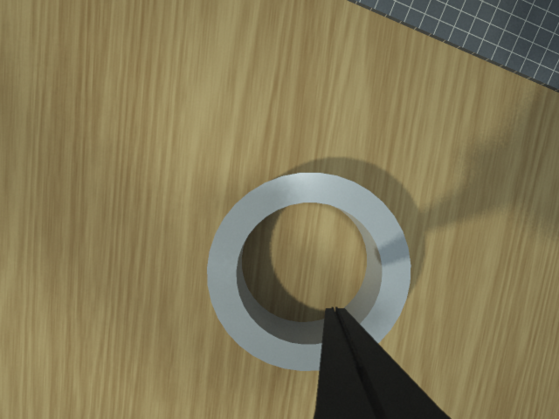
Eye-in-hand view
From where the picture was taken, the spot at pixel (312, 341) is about 151 mm away.
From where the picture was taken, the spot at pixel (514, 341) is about 177 mm away.
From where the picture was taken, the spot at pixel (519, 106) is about 162 mm away.
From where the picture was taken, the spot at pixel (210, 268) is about 144 mm away.
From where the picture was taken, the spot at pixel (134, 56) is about 156 mm away.
